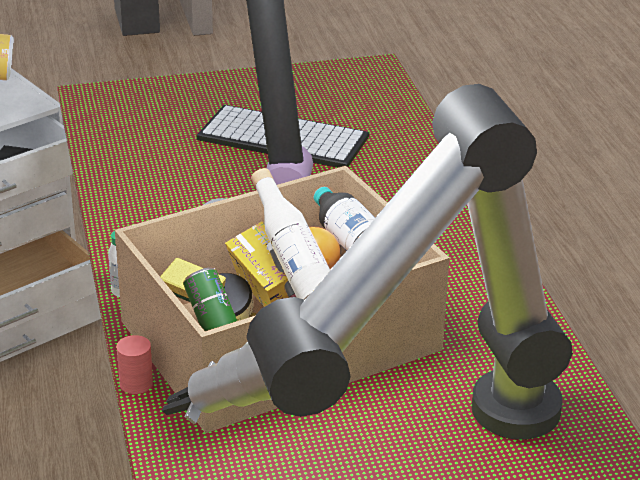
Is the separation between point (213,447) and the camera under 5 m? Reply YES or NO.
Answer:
YES
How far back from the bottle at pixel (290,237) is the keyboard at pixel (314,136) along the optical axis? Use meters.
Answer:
0.64
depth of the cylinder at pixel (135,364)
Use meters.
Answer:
2.07
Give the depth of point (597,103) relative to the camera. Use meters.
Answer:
4.26
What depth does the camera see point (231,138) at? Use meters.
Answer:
2.70
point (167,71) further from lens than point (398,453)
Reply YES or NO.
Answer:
YES
